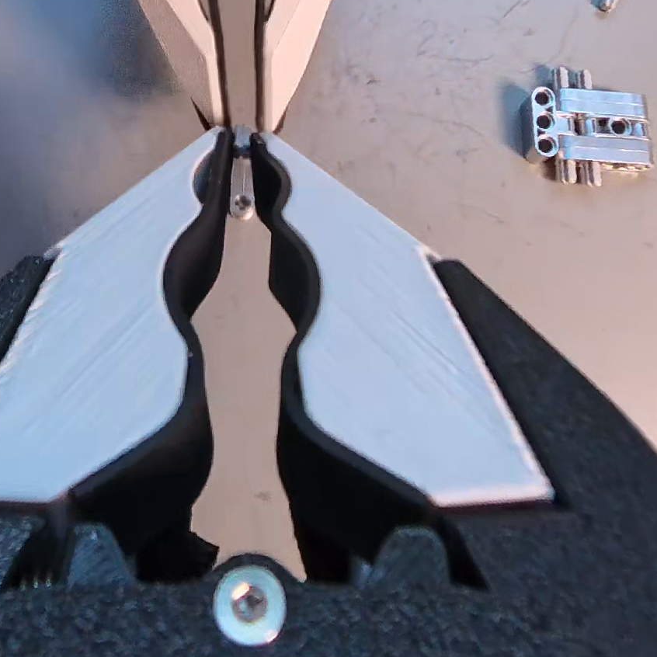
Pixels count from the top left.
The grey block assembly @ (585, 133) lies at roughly 202 mm from the camera.
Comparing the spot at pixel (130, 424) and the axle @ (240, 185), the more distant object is the axle @ (240, 185).
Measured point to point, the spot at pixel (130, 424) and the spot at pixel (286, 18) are 106 mm apart.
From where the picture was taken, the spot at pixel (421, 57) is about 202 mm away.
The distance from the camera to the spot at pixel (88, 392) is 75 mm.
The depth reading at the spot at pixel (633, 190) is 211 mm.
